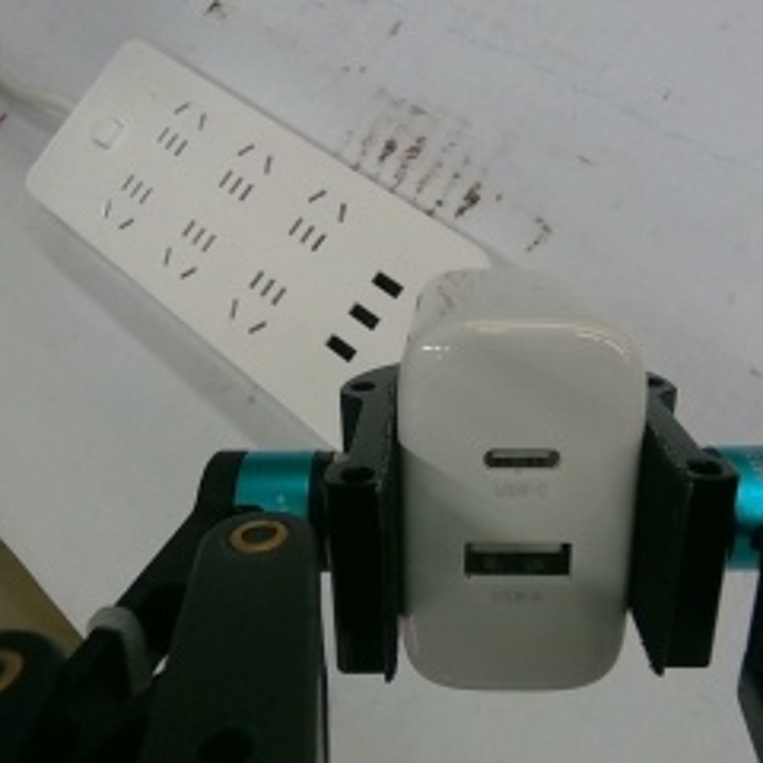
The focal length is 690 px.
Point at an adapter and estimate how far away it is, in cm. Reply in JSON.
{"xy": [519, 398], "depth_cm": 8.2}
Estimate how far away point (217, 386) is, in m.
0.292
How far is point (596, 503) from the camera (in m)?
0.086
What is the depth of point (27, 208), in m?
0.348
